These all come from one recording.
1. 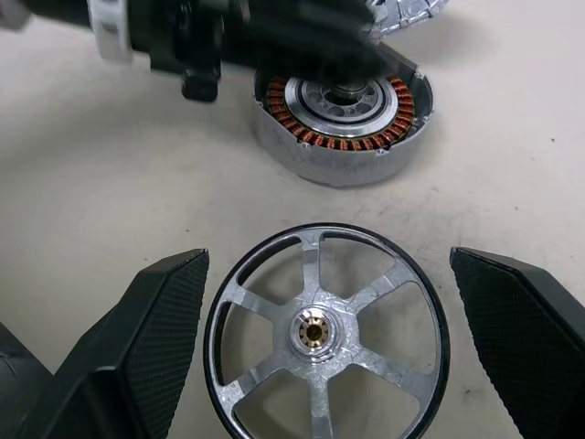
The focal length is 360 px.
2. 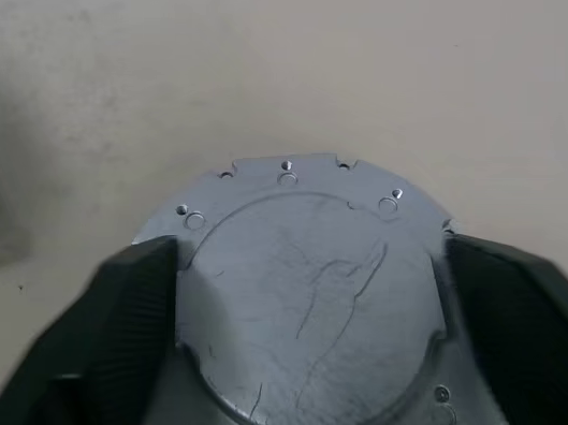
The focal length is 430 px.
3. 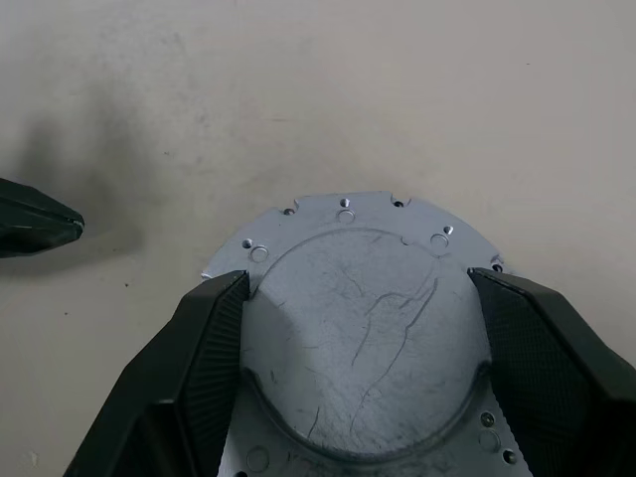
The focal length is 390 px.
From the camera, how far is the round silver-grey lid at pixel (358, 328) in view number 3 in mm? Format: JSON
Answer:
{"result_mm": 89}
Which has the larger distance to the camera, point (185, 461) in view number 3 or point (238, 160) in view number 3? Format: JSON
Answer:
{"result": "point (238, 160) in view number 3"}
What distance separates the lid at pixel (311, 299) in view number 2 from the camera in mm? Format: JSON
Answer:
{"result_mm": 88}
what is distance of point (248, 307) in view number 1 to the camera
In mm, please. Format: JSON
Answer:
{"result_mm": 125}
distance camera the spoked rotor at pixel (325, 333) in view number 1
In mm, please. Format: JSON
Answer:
{"result_mm": 115}
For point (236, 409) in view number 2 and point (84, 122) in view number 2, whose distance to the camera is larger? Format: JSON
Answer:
{"result": "point (84, 122) in view number 2"}
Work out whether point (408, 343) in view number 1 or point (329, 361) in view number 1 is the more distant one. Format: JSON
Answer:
{"result": "point (408, 343) in view number 1"}
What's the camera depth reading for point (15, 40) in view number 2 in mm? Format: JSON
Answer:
{"result_mm": 205}
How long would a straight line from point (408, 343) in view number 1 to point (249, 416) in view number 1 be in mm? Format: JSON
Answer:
{"result_mm": 65}
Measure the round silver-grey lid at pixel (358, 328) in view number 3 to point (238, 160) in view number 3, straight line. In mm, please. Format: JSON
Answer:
{"result_mm": 108}
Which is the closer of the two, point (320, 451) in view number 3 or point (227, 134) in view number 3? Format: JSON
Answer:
{"result": "point (320, 451) in view number 3"}
